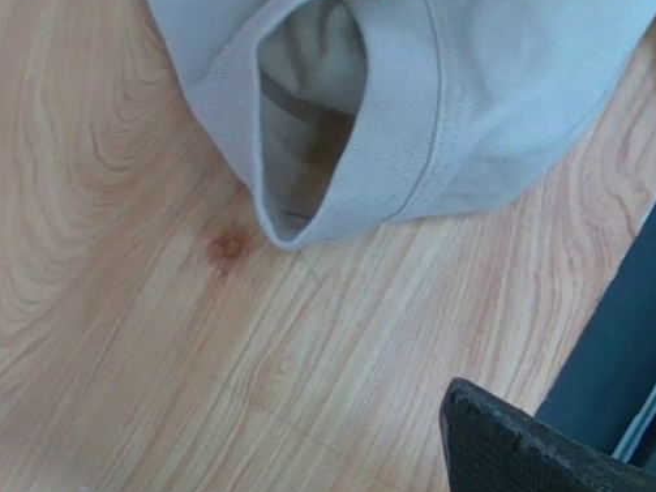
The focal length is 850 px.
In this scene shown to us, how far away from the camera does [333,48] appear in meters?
0.247

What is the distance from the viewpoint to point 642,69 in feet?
0.968

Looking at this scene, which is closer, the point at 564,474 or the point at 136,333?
the point at 564,474

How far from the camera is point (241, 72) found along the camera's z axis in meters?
0.239

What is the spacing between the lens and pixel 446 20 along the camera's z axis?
0.220 meters

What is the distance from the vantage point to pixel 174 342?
27.8 cm

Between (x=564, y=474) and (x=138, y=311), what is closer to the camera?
(x=564, y=474)

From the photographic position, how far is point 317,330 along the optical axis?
11.14 inches

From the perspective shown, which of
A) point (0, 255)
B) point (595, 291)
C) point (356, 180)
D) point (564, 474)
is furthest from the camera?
point (595, 291)

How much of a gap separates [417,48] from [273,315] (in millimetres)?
104

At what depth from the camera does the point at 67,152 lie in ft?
0.898

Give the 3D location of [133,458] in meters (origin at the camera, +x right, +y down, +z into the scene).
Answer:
(-0.066, 0.072, 0.276)

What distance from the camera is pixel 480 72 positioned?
22.0cm

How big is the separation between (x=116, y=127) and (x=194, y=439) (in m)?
0.107

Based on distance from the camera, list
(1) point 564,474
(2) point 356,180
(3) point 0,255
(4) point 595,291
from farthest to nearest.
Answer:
1. (4) point 595,291
2. (3) point 0,255
3. (2) point 356,180
4. (1) point 564,474

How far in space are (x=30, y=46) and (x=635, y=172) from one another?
0.203 metres

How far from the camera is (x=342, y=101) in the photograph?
259 mm

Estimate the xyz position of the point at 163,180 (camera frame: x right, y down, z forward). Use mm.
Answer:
(-55, -22, 277)

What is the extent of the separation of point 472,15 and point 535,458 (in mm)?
137

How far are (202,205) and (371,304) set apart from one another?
6.5 cm

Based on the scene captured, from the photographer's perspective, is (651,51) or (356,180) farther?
(651,51)

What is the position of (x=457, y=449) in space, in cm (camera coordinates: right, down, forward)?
(2.1, 3.4, 14.3)

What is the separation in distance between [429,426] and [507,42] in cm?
12.9
